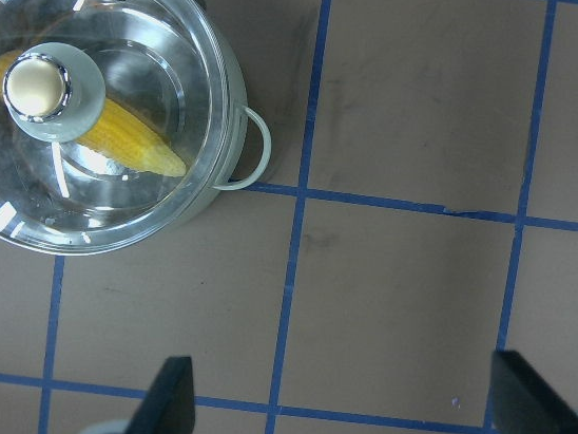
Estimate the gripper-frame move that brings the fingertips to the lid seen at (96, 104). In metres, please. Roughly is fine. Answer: left 0.16, then up 0.10, then forward 0.19
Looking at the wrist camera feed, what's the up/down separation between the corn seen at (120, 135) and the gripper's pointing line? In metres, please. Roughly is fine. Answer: up 0.07
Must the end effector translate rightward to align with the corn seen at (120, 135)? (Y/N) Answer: N
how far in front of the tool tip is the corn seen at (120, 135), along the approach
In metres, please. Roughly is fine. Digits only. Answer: 0.26
